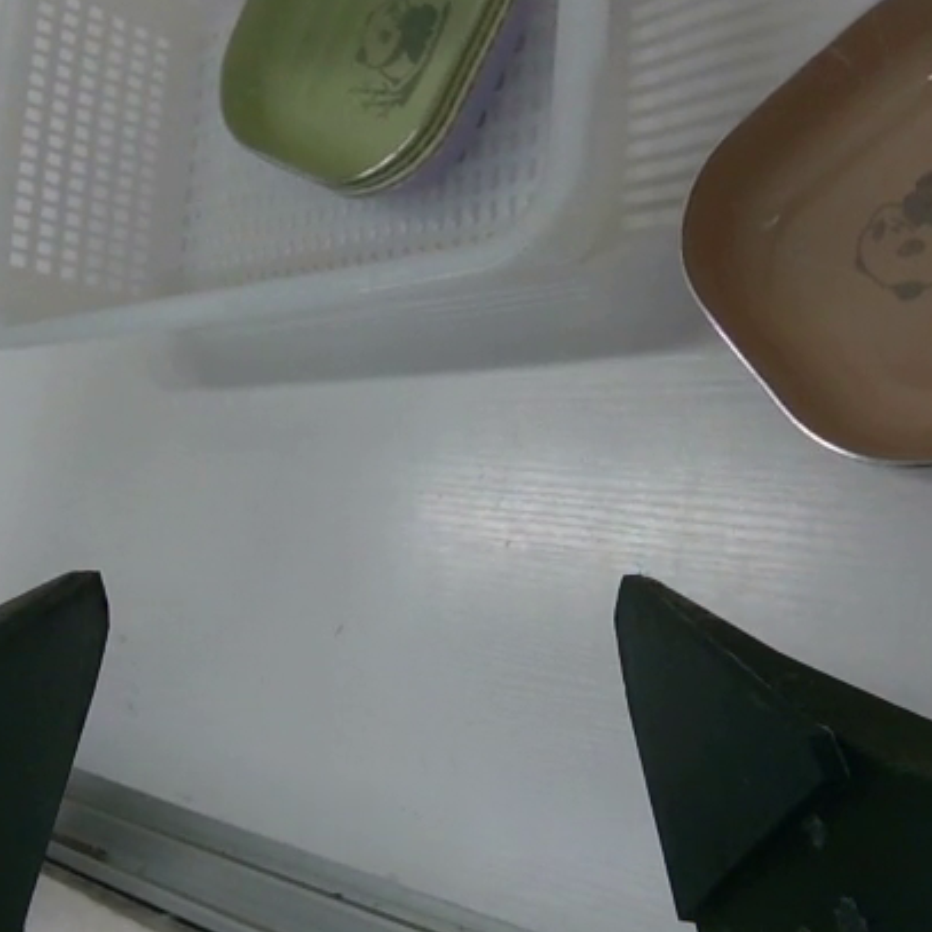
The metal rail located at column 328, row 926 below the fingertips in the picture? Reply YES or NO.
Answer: YES.
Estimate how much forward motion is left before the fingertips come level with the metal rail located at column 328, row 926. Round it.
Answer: 3 cm more.
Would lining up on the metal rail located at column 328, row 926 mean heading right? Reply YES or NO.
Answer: NO.
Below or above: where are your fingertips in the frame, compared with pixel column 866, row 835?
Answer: The fingertips appear above pixel column 866, row 835 in the frame.
